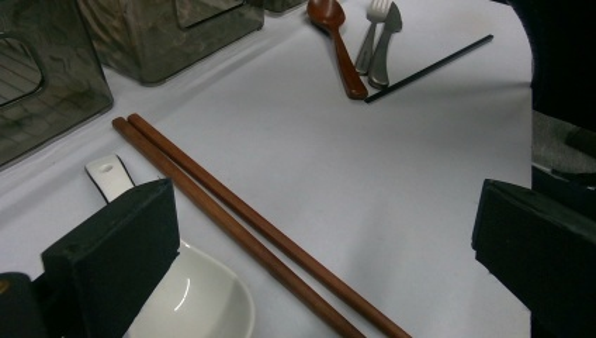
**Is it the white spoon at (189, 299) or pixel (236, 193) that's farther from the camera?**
pixel (236, 193)

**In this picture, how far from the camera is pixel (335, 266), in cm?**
approximately 14.5 centimeters

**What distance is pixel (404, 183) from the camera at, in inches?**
approximately 7.4 inches

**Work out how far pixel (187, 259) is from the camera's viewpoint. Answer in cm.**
approximately 13.2 centimeters

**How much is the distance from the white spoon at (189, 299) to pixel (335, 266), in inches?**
approximately 2.6 inches

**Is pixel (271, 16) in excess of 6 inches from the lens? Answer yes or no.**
yes

